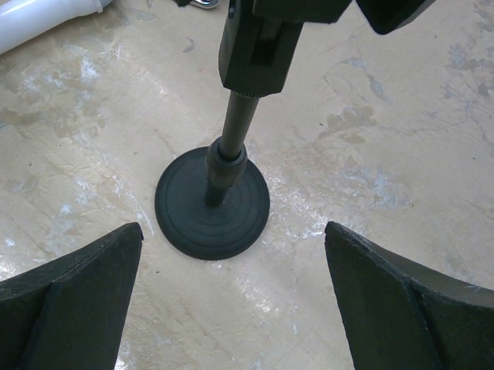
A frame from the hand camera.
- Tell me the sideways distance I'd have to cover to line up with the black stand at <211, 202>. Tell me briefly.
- Roughly 0.7 inches left for the black stand at <211, 202>.
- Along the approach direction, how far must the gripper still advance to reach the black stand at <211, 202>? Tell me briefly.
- 4.5 inches in the pointing direction.
